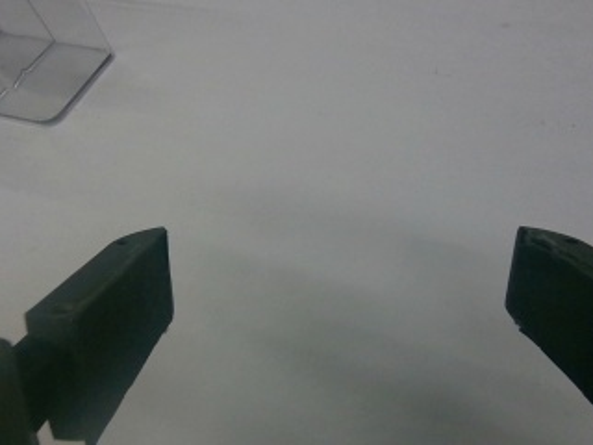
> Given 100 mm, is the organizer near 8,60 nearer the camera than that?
no
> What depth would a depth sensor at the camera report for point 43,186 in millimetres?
178 mm
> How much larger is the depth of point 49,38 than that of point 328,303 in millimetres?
93 mm
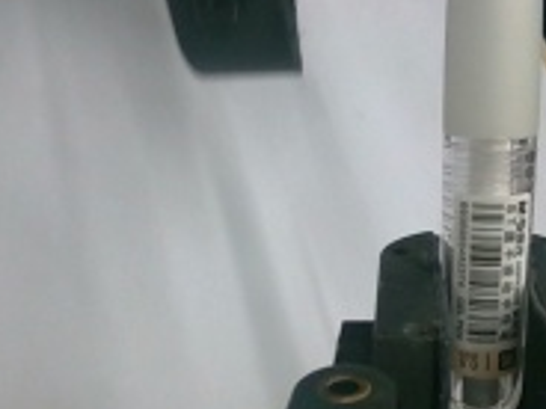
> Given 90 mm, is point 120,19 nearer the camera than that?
no
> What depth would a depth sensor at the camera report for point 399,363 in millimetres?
75 mm
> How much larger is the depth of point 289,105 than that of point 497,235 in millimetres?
155 mm
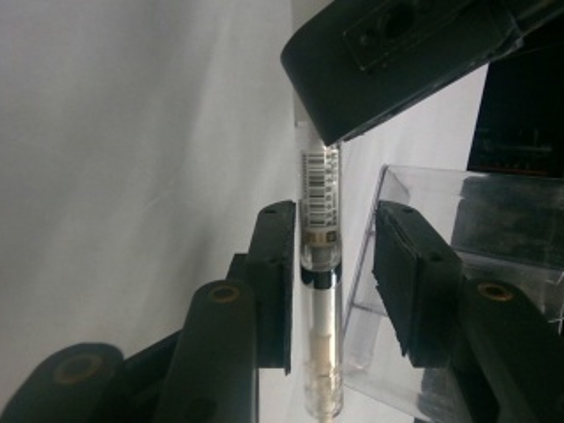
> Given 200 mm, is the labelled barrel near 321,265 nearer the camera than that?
yes
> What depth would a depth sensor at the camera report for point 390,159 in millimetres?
231 mm
